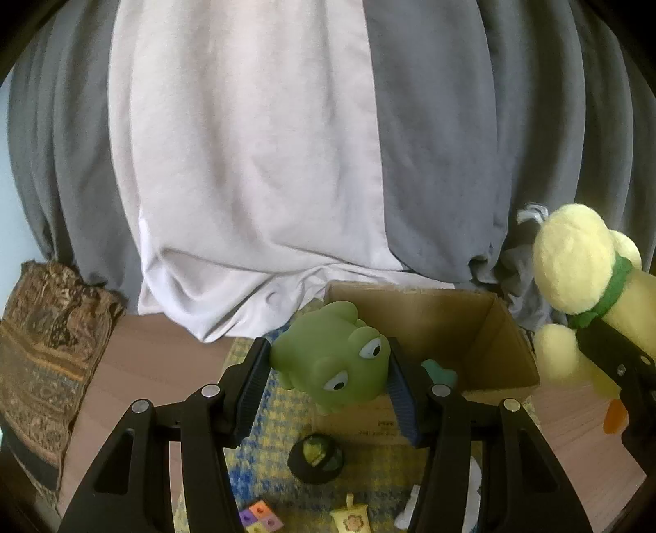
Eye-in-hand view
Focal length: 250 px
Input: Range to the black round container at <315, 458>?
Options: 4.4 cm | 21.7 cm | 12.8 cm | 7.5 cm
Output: 21.7 cm
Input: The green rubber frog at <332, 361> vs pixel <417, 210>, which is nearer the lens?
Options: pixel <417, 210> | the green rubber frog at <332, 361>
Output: the green rubber frog at <332, 361>
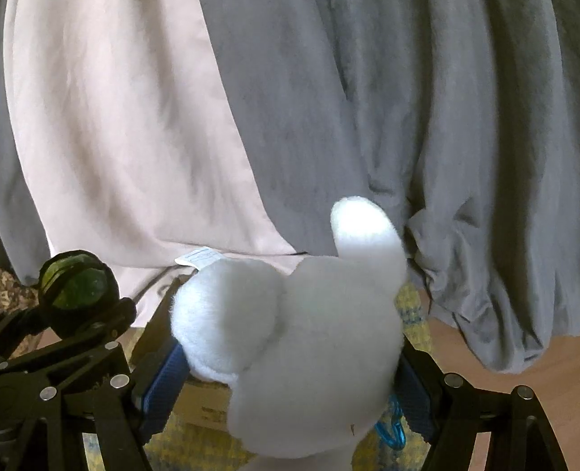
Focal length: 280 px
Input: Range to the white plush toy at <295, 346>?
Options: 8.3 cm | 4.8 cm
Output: 8.3 cm
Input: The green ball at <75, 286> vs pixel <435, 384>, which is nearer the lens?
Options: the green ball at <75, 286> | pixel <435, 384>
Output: pixel <435, 384>
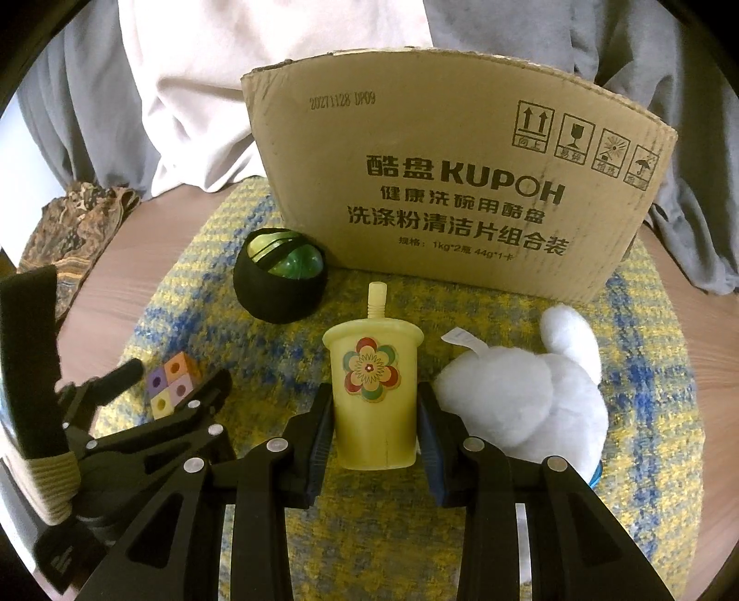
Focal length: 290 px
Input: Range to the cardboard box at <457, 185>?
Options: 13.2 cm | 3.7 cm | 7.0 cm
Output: 13.2 cm
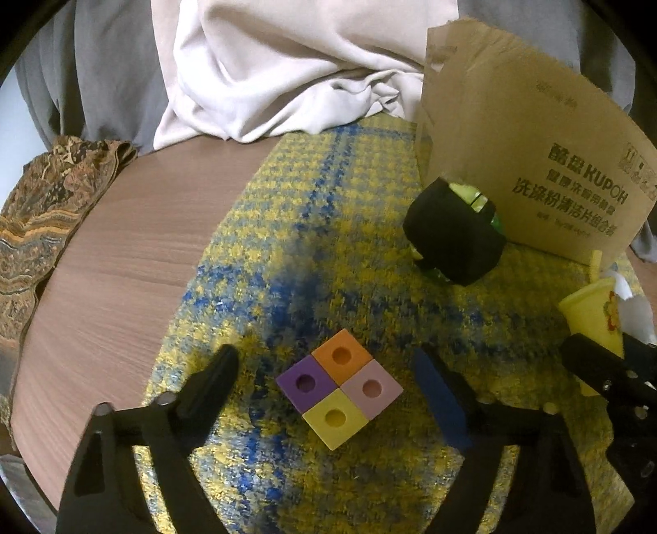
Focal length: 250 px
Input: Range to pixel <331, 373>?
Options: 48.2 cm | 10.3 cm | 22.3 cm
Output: 10.3 cm
